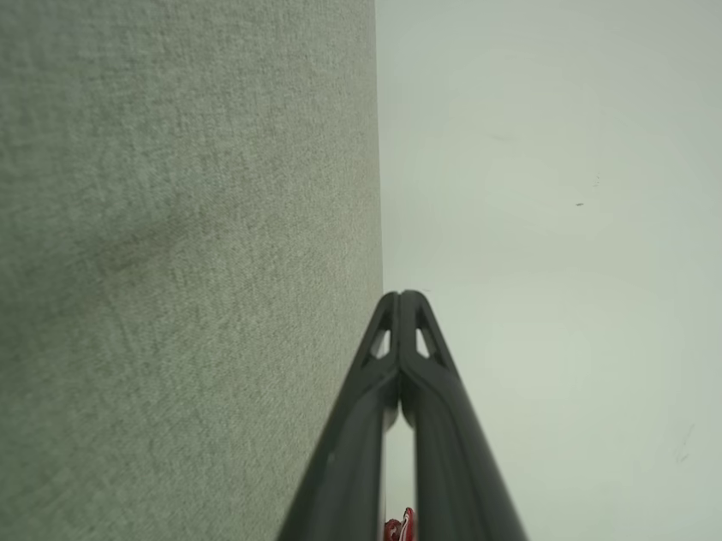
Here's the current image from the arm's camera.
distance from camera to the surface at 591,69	14.1 inches
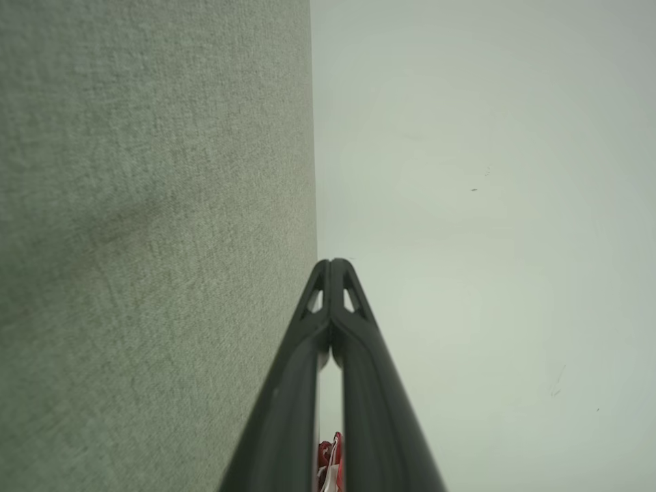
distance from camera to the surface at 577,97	14.6 inches
